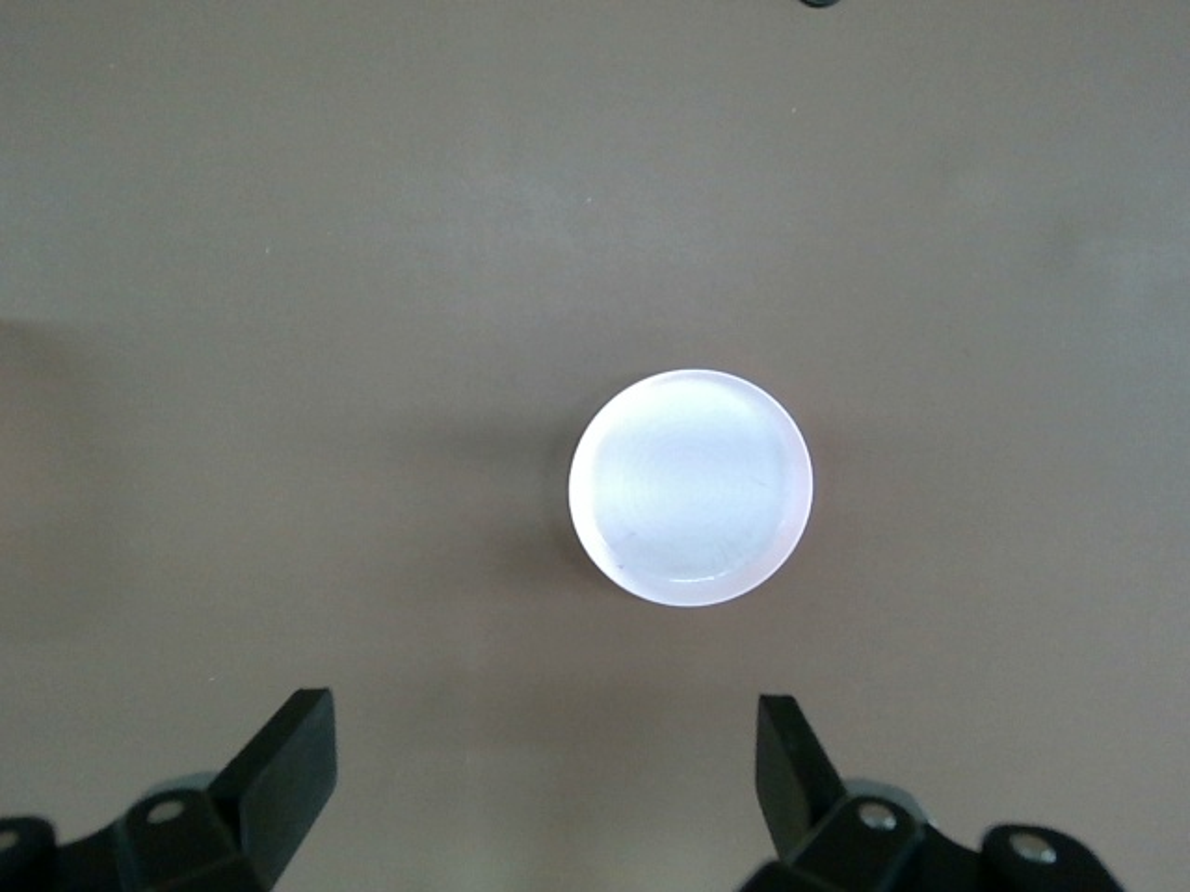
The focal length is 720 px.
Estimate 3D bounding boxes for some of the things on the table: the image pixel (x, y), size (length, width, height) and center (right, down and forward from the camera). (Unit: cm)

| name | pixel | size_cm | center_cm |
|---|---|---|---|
| white round lid | [688, 487] | [18.2, 17.8, 1.6] | [7.3, 3.3, 55.8] |

